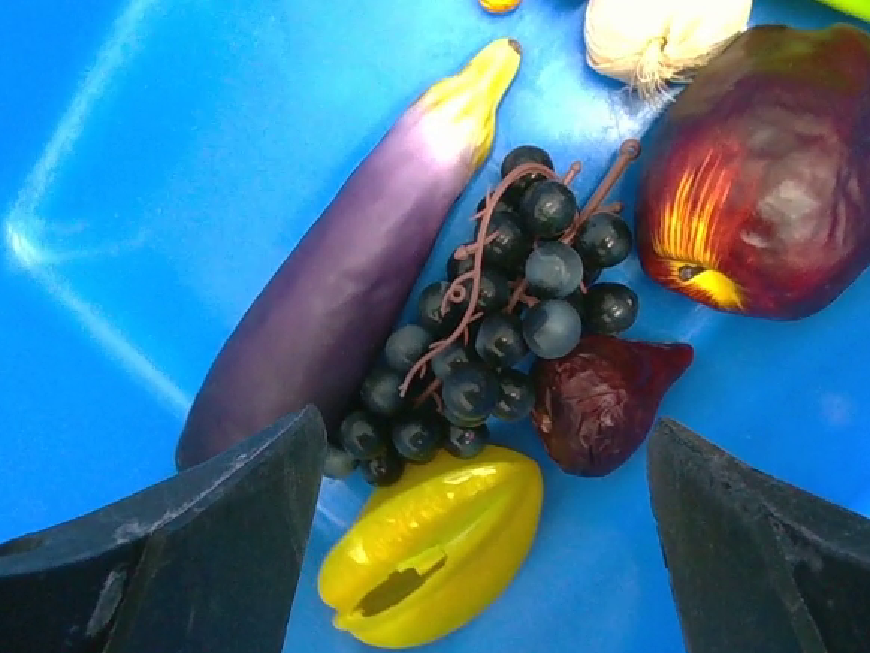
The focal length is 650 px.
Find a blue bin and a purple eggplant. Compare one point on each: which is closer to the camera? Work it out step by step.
Blue bin: pixel (126, 127), depth ≈ 25.1 cm
Purple eggplant: pixel (298, 354), depth ≈ 22.1 cm
Compare the depths: 22.1 < 25.1
Answer: purple eggplant
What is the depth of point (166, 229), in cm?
26.0
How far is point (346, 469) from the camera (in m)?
0.255
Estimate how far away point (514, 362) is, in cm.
21.2
